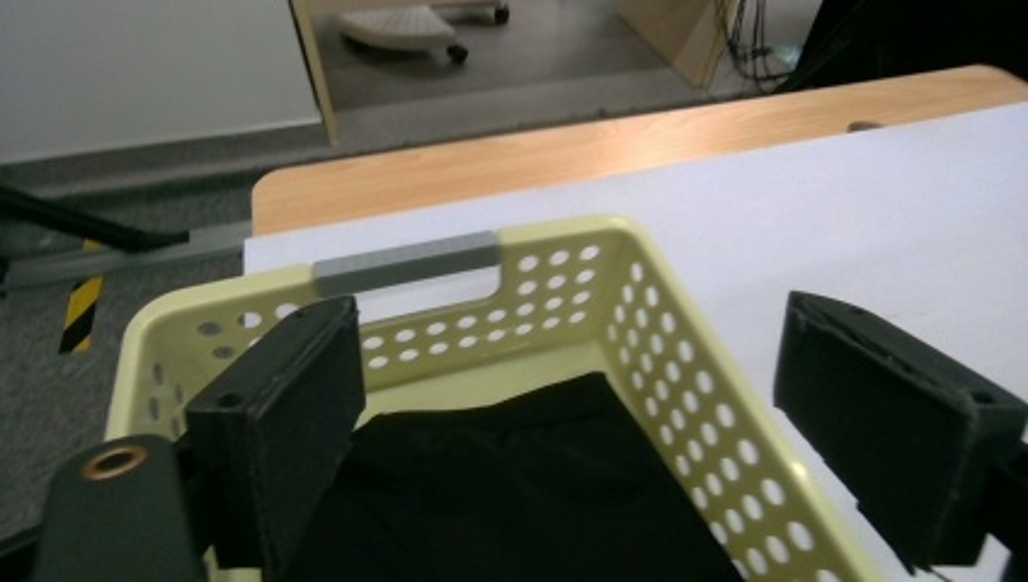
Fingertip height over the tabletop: 16 cm.
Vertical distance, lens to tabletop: 25 cm.
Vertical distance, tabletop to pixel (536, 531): 2 cm.
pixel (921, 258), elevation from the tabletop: 0 cm.
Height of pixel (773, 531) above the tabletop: 6 cm.
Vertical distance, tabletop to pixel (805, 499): 8 cm.
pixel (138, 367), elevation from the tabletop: 8 cm.
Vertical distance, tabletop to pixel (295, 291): 8 cm.
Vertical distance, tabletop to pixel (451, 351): 2 cm.
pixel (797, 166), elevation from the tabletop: 0 cm.
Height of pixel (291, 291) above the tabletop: 8 cm.
